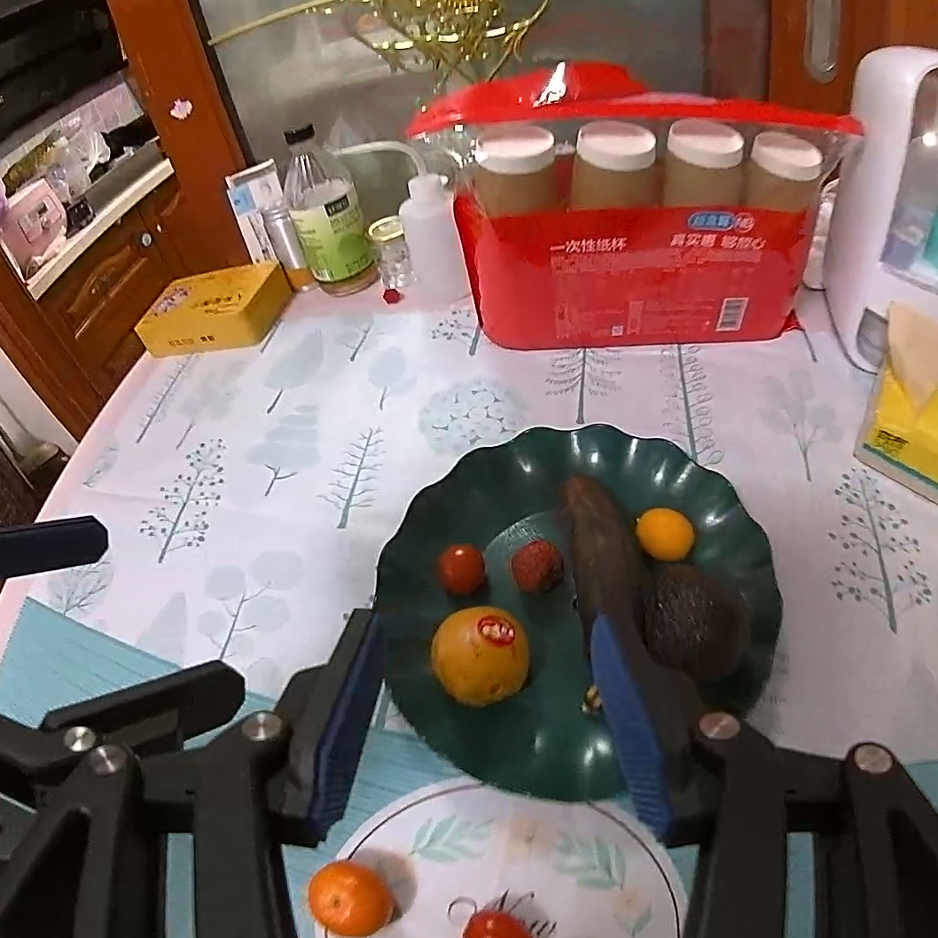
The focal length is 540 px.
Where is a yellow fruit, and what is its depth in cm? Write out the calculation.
Location: (478, 644)
Edge pixels: (432, 661), (527, 651)
Size in the image = √((527 - 432)² + (661 - 651)²) = 96 px
Real size ≈ 4.9 cm
Depth = focal length · real size / size in the image = 540 · 4.9 / 96 = 27.6 cm
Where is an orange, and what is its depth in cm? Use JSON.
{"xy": [350, 901], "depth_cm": 20.4}
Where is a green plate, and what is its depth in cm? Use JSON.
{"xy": [537, 745], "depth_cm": 26.8}
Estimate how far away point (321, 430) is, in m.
0.444
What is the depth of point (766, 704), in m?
0.266
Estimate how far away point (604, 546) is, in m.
0.284
